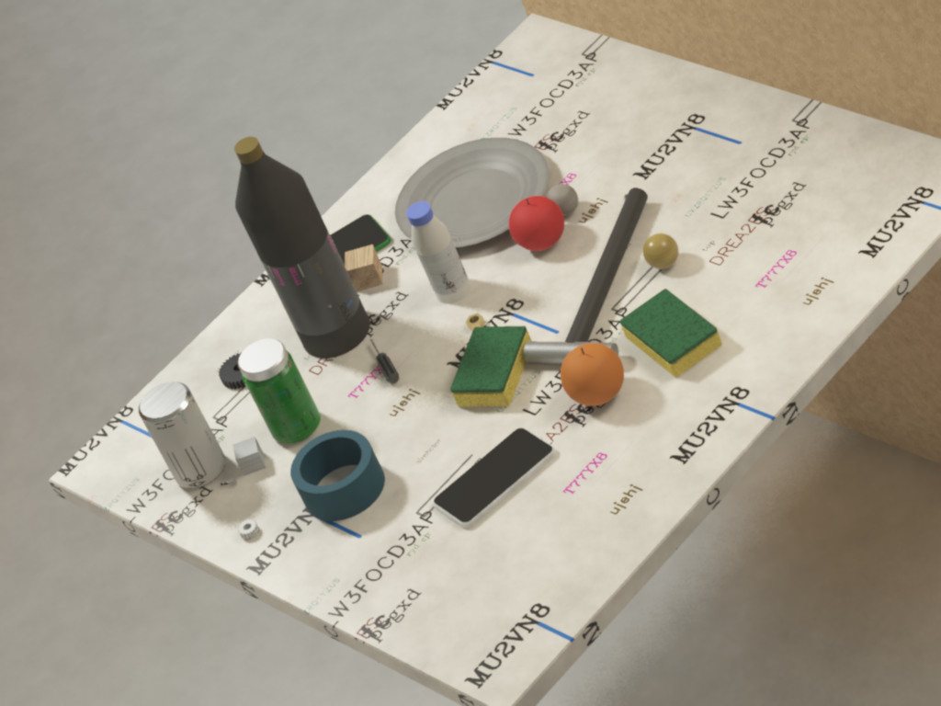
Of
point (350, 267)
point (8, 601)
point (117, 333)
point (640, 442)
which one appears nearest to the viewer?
point (640, 442)

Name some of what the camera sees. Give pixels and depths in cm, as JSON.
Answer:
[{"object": "jar", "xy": [278, 391], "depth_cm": 364.3}, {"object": "hammer", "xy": [595, 288], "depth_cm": 369.4}]

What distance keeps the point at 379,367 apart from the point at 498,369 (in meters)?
0.175

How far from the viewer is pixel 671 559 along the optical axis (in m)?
4.299

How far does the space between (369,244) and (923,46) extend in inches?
29.52

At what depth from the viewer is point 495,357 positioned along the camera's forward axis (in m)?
3.655

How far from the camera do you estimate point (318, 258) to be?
370.3cm

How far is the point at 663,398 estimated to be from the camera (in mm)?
3559

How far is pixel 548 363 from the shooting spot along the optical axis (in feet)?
11.980

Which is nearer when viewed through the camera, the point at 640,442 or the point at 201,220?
the point at 640,442

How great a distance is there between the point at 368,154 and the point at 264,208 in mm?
1542

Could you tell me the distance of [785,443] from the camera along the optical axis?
4.389 metres

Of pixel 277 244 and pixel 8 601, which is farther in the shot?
pixel 8 601

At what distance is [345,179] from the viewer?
16.883ft

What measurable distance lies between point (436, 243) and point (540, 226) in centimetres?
13.2

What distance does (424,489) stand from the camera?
3578mm

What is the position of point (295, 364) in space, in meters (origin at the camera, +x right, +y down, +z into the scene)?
(-0.206, 0.013, 3.662)

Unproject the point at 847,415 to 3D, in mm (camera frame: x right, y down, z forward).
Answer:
(526, 88, 4349)
